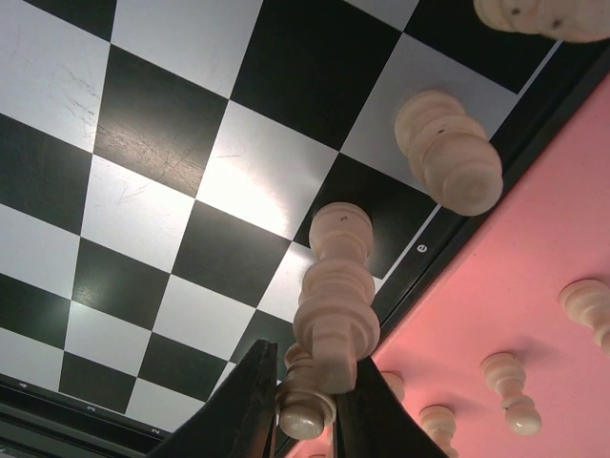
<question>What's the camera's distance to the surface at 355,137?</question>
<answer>9.7 centimetres</answer>
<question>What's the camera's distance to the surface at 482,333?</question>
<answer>14.5 centimetres</answer>
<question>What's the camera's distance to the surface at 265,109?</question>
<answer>9.6 centimetres</answer>
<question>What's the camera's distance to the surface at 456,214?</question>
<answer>10.6 centimetres</answer>
